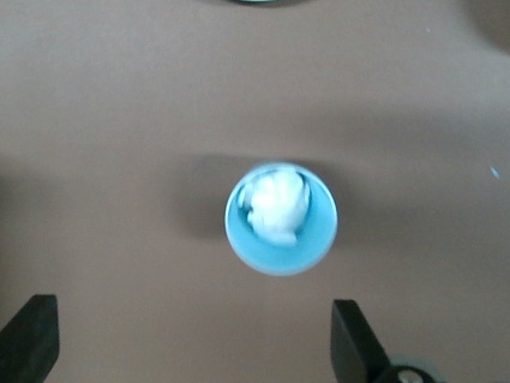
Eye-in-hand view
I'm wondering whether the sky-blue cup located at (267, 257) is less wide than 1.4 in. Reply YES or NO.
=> NO
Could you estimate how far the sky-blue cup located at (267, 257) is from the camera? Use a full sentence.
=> From where the picture was taken, the sky-blue cup located at (267, 257) is about 350 mm away.
